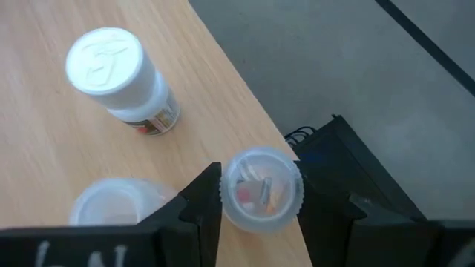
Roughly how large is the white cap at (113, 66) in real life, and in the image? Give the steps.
True size ≈ 3.3 cm
Edge pixels: (93, 98), (133, 35)
Apparent size = √((133 − 93)² + (98 − 35)²) = 75 px
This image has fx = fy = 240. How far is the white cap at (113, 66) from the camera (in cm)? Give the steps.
Depth = focal length × true size ÷ apparent size = 240 × 3.3 ÷ 75 = 10.6 cm
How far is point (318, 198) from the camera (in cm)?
8.0
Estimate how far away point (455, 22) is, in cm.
107.6
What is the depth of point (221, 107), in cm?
15.7
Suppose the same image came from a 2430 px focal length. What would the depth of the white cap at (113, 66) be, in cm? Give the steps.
Depth = focal length × true size ÷ apparent size = 2430 × 3.3 ÷ 75 = 106.9 cm
